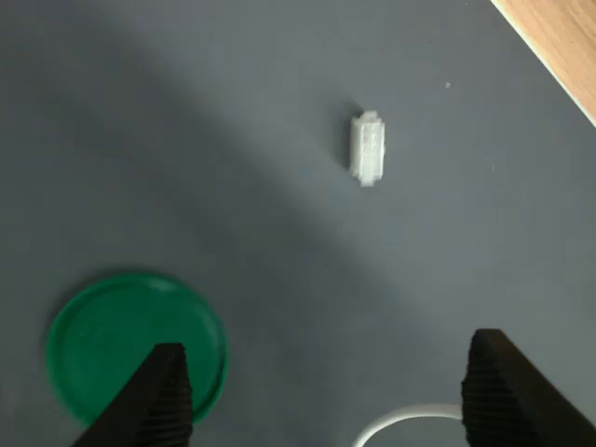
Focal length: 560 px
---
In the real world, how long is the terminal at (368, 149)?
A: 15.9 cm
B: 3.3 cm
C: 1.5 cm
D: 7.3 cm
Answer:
B
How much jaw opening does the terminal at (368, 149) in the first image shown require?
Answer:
1.6 cm
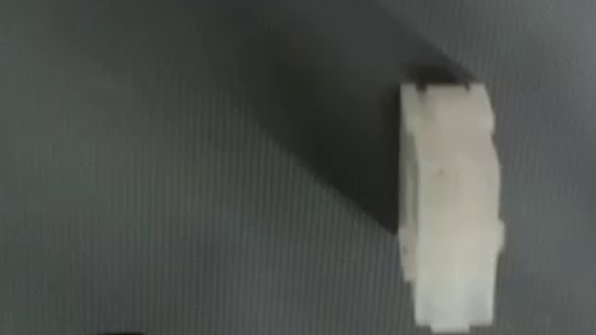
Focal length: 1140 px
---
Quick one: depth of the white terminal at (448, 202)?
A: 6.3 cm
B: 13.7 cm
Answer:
B
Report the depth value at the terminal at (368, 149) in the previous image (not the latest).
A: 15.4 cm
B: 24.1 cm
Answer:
B
